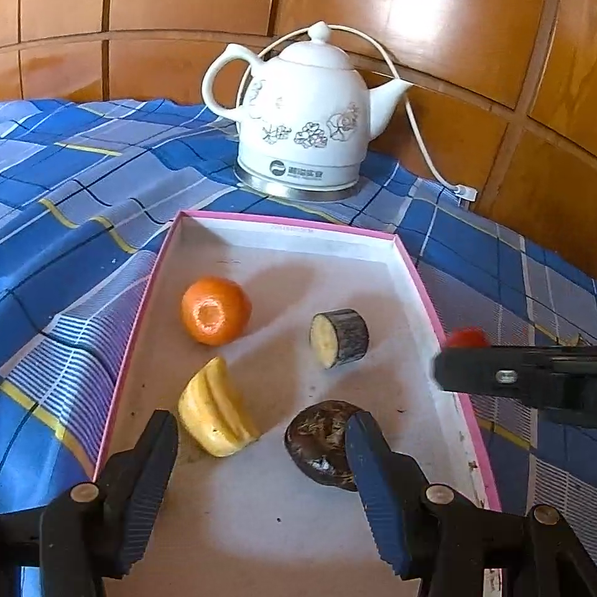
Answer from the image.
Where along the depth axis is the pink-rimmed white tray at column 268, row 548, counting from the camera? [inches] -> Close to 6.1 in.
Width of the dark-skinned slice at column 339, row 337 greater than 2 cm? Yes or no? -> yes
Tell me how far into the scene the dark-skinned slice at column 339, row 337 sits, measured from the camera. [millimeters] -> It's 216 mm away.
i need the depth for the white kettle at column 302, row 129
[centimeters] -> It's 35.0 cm away.
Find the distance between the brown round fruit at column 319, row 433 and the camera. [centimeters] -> Around 17.3 cm.
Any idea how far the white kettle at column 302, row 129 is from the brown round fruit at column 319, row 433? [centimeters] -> Around 30.2 cm.
